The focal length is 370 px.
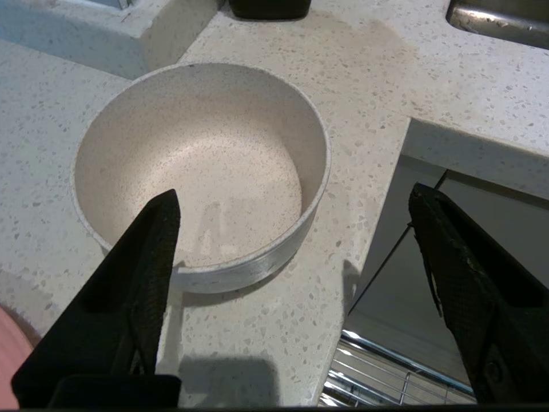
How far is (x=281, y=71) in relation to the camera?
0.28 metres

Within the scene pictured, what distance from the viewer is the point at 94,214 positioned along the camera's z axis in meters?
0.17

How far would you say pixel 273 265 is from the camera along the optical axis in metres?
0.17

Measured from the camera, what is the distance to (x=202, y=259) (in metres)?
0.20

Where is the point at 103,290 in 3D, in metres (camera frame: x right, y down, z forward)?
(-0.037, 0.018, 0.078)

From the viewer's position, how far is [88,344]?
0.214ft

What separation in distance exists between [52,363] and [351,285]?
158 millimetres

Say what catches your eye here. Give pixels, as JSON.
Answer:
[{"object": "white bowl", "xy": [201, 171]}]

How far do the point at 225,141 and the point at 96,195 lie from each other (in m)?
0.09

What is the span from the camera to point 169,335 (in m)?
0.18

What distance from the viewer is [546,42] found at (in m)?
0.29

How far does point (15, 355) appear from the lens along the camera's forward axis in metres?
0.17

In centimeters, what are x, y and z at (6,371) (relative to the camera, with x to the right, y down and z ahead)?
(-12.5, 7.7, 16.9)
